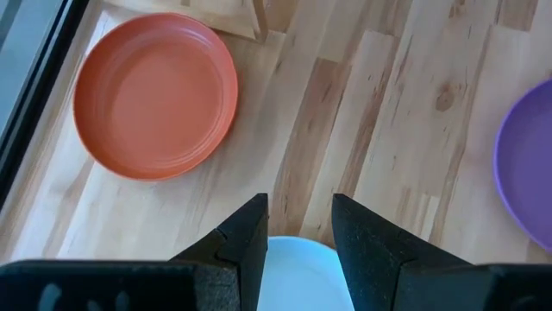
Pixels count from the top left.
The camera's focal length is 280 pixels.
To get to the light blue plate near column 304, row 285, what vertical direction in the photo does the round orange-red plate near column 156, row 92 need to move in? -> Down
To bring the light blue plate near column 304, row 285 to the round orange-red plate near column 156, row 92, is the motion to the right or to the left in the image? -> Left
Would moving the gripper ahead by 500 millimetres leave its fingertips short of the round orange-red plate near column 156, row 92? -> No
